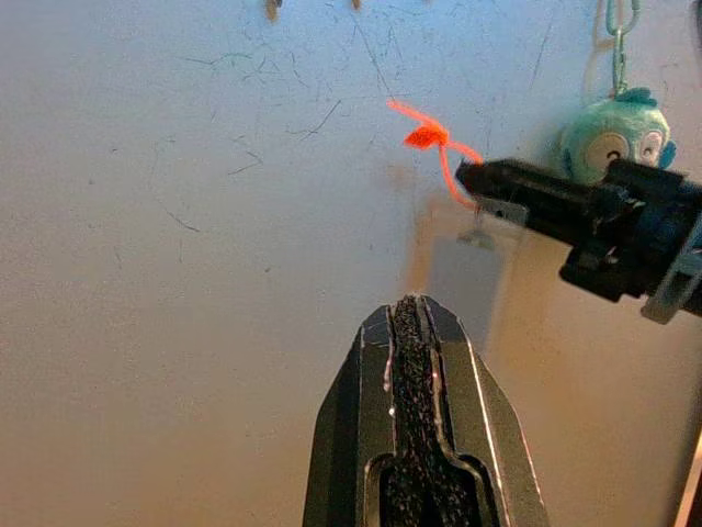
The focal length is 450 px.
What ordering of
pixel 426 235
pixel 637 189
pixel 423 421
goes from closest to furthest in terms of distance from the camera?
pixel 423 421, pixel 637 189, pixel 426 235

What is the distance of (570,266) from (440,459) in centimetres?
21.5

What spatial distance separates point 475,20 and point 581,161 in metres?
0.12

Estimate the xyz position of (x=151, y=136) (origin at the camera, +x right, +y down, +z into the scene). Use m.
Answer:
(-0.102, -0.066, 0.228)

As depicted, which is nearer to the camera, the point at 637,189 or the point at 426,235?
the point at 637,189

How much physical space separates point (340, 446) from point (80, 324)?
0.22 m

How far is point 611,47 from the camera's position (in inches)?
12.24

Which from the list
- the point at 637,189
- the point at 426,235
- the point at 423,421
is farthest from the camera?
the point at 426,235

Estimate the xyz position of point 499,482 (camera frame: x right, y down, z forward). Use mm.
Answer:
(21, 30, 63)

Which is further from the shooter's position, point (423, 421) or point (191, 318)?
point (191, 318)

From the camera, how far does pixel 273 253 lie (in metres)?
0.26

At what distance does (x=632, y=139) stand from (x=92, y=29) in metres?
0.31

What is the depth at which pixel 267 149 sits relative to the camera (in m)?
0.25

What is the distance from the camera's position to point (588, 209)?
0.760ft

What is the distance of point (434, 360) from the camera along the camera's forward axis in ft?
0.26

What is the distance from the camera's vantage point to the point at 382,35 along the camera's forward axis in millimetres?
256

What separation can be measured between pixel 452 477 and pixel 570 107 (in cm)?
31.2

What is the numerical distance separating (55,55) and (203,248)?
0.366 feet

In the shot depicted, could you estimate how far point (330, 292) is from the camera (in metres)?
0.28

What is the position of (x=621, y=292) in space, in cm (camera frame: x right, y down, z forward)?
(14.0, 1.3, 23.3)

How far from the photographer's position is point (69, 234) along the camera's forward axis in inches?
8.85

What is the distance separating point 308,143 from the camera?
0.26 metres

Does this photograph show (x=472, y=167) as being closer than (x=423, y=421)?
No
